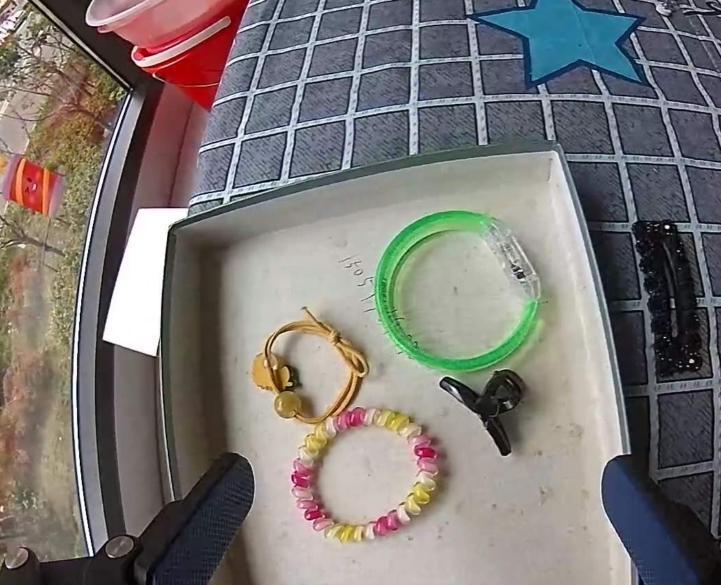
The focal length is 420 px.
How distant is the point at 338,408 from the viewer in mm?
203

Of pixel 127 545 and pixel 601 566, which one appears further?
pixel 601 566

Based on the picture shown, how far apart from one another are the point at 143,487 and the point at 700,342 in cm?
102.1

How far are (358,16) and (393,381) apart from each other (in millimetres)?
278

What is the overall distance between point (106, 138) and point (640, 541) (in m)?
1.274

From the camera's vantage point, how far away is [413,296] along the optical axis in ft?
0.687

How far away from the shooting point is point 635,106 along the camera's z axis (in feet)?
0.678

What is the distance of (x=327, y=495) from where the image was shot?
19.5 centimetres

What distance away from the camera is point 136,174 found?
3.085 feet

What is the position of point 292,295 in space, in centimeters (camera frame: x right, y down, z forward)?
(-3.7, 0.1, 22.9)

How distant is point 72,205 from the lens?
846 mm

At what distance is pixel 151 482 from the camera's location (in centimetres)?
83.4

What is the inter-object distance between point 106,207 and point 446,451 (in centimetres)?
99.4

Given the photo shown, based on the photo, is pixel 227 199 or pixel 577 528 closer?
pixel 577 528

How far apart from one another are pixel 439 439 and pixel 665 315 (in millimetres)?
130

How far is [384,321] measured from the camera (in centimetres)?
19.9

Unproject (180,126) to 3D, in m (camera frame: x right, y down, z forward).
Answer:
(-0.539, -0.491, 1.103)

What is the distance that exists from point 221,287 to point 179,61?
818 millimetres

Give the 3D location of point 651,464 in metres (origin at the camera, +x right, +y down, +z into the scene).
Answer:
(0.140, 0.082, 0.158)

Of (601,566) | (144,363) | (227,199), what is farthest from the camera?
(144,363)

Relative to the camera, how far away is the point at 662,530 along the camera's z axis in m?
0.058

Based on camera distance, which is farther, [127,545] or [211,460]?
[211,460]

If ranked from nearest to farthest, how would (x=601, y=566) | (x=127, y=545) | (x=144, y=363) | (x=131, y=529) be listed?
(x=127, y=545), (x=601, y=566), (x=131, y=529), (x=144, y=363)
